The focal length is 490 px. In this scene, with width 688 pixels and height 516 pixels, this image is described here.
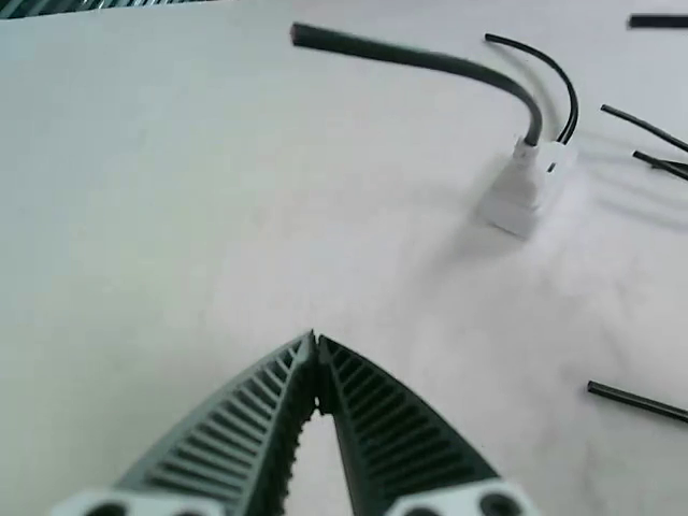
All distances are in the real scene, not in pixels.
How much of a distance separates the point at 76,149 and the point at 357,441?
10.30 inches

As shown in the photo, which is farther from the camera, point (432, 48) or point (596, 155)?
point (432, 48)

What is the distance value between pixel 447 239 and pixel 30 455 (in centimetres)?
19.4

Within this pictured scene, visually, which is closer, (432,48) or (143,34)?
(432,48)

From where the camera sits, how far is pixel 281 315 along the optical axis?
211mm

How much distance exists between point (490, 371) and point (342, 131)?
14.4cm

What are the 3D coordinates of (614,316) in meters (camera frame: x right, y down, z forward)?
(0.110, 0.025, 0.191)

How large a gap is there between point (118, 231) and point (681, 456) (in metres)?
0.254

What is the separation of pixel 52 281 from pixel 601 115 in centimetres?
27.9

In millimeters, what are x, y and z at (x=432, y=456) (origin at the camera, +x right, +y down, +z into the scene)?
(19, 38, 91)

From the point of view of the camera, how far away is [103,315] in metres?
0.223

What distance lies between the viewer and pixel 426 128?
254 mm

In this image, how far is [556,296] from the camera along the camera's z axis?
0.652 feet

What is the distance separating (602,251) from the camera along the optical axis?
0.205 metres

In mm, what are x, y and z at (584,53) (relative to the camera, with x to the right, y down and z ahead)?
(135, -106, 263)

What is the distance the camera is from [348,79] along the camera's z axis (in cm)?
28.1

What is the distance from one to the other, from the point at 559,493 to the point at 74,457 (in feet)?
0.586

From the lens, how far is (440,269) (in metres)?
0.212

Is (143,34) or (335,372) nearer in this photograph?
(335,372)

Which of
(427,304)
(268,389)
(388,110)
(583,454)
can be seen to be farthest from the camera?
(388,110)

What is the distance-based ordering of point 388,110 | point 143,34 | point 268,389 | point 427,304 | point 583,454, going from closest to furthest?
point 268,389, point 583,454, point 427,304, point 388,110, point 143,34

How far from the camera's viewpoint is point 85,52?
1.089 feet

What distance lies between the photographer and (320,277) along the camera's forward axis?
21.8cm
